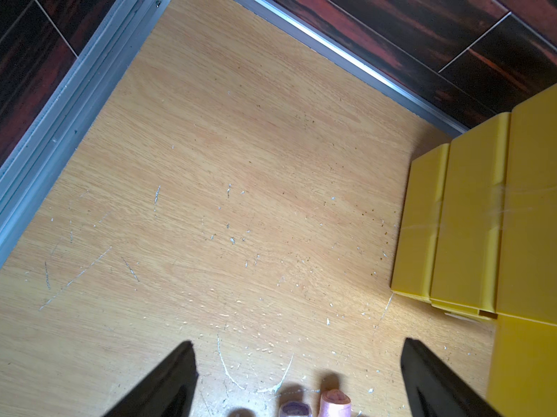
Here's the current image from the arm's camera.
From the fingertips, how far forward (along the gripper axis) is the pink roll near [335, 402]? -> About 9.9 centimetres along the axis.
teleop check: sideways distance from claw to the pink roll near [335, 402]? -> About 4.7 centimetres right, I think.
Would the jaws have to travel up or down in the wrist-cam image to be aimed directly at the pink roll near [335, 402]? -> Down from the camera's view.
